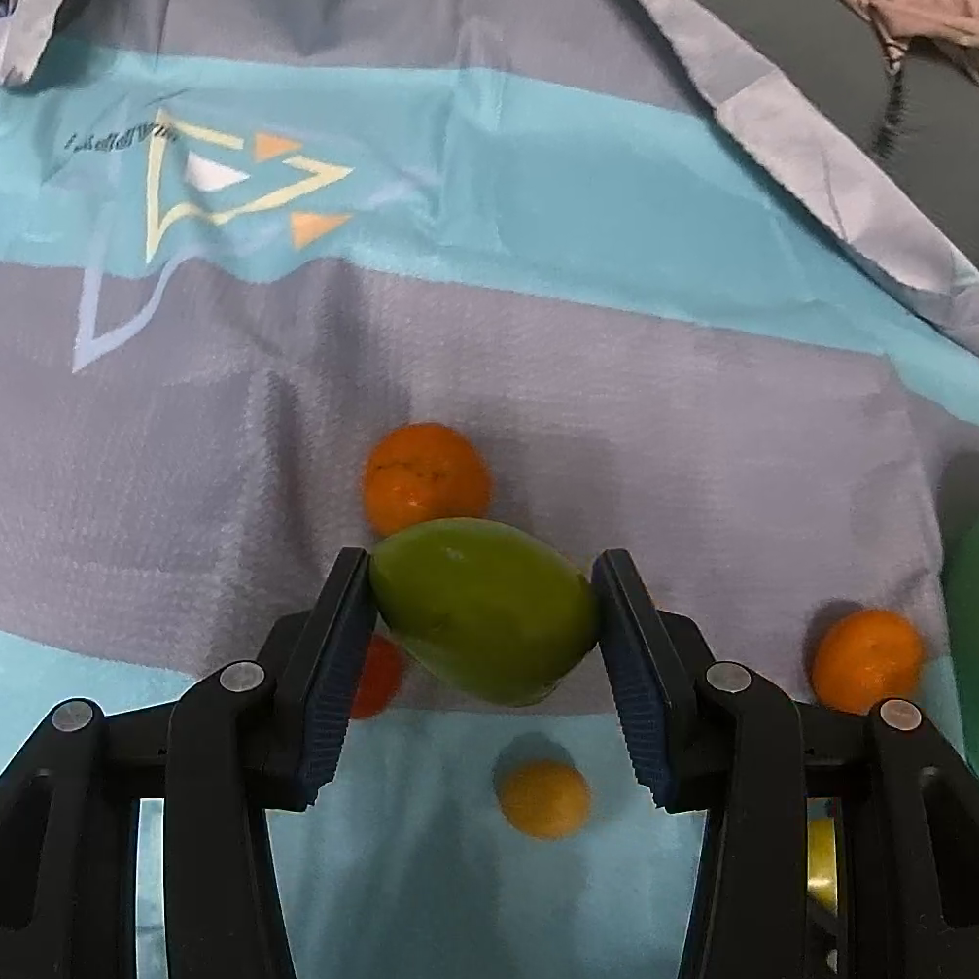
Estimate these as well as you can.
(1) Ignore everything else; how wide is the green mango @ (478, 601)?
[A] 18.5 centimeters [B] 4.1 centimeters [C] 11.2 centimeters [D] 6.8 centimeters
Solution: B
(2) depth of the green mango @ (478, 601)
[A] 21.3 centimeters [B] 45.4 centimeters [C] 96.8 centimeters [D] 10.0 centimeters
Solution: D
